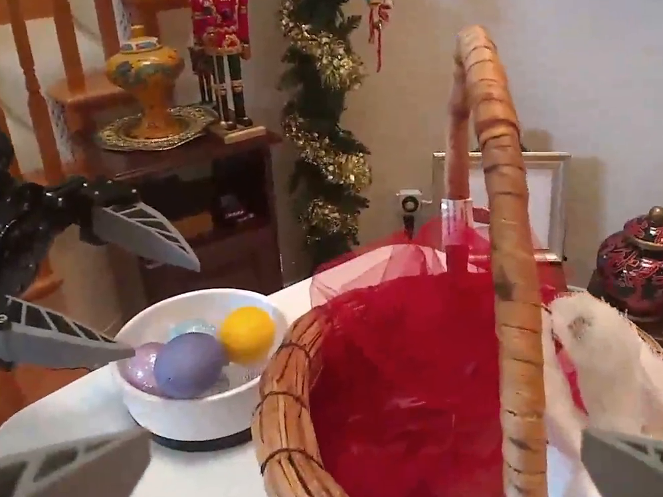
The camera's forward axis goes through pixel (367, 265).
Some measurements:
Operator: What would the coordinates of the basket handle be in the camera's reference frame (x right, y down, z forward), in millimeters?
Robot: (40, -58, 223)
